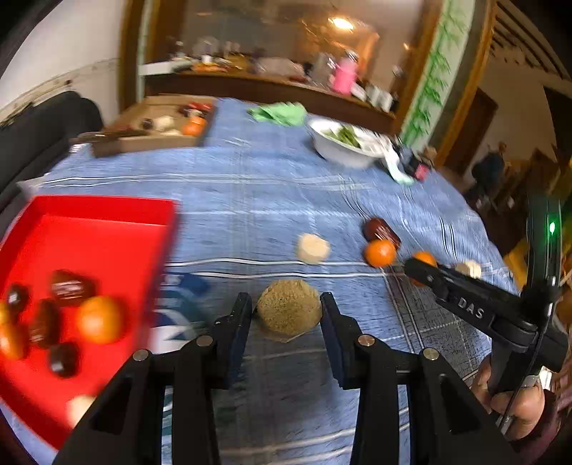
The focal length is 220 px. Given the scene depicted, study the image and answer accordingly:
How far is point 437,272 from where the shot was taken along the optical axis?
14.6 centimetres

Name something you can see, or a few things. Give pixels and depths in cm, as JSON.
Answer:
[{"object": "red tray", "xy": [107, 207], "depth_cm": 17.4}]

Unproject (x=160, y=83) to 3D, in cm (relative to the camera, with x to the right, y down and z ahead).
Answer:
(-59.1, -74.4, 71.1)

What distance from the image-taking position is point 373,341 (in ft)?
0.24

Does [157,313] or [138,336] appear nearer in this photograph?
[138,336]

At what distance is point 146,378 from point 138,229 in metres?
0.18

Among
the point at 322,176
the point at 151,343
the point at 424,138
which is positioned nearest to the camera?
the point at 151,343

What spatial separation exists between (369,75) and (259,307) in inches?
41.79

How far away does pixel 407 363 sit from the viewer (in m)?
0.06

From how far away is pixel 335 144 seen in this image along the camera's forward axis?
337 millimetres

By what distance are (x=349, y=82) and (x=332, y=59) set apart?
0.364 ft

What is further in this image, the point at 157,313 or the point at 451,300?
the point at 157,313

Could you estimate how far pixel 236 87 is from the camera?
697 mm

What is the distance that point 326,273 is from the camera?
205mm

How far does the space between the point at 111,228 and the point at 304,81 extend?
2.905 ft

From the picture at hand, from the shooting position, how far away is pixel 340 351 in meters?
0.07

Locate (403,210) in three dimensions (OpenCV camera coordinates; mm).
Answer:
(181, -47, 300)

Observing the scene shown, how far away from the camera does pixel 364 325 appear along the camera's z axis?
17.3 cm
